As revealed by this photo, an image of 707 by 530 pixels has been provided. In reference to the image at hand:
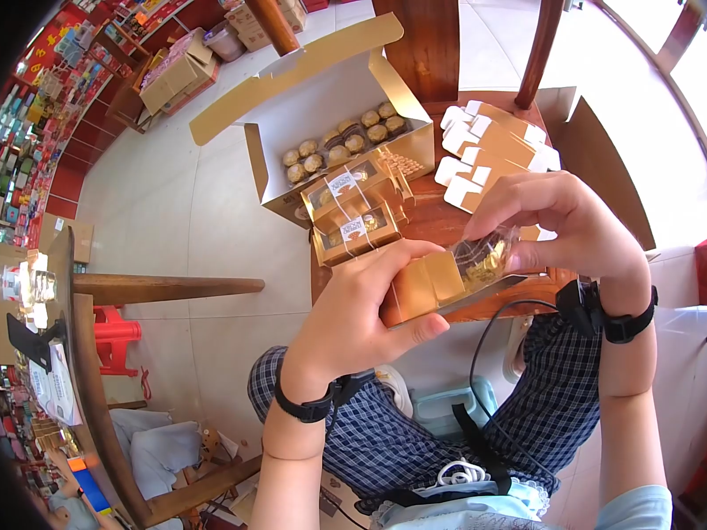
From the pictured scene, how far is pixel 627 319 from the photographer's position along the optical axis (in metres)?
0.13

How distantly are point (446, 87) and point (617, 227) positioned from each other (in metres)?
0.39

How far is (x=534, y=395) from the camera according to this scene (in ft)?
1.01

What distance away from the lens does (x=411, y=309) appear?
18.7 cm

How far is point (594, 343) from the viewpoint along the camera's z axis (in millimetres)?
234

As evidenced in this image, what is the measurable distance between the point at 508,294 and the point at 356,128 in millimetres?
359

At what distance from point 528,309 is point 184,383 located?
4.537 ft

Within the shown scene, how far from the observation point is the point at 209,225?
42.46 inches

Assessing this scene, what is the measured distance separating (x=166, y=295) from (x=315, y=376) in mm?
593

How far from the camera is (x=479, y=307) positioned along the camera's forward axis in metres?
0.36

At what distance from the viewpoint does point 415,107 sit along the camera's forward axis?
0.28 meters

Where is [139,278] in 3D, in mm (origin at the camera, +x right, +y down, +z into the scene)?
(-495, 29, 481)

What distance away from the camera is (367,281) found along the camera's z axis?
7.02 inches

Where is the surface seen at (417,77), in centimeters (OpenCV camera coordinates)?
(9.7, -30.5, 35.6)

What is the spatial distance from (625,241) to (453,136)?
0.34 meters

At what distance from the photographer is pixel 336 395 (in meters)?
0.26

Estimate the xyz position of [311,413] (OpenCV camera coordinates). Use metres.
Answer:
(-0.041, 0.137, 0.223)
